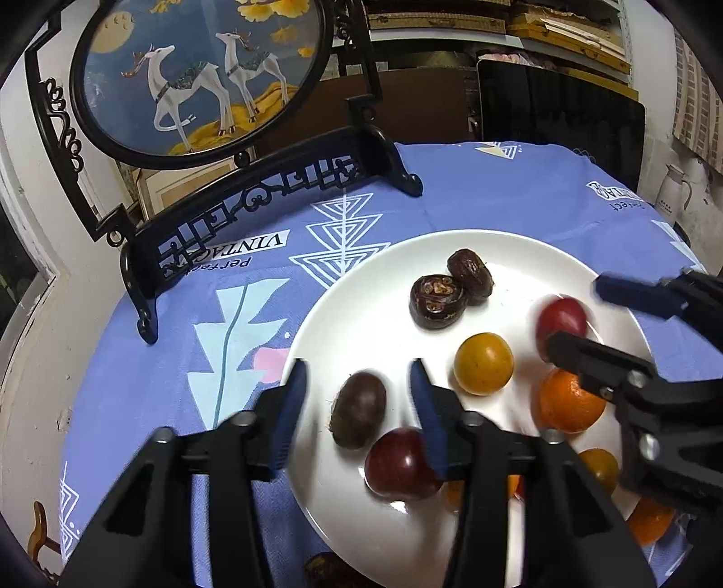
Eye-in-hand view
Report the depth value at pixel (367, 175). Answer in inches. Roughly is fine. Roughly 15in from the viewpoint.
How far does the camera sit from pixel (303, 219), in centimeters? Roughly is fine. 34cm from the camera.
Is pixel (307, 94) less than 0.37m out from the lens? yes
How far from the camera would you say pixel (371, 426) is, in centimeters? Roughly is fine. That's 13cm.
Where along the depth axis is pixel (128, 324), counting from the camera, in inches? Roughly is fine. Around 10in.
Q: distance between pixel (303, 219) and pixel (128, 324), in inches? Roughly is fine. Straight line: 11in.
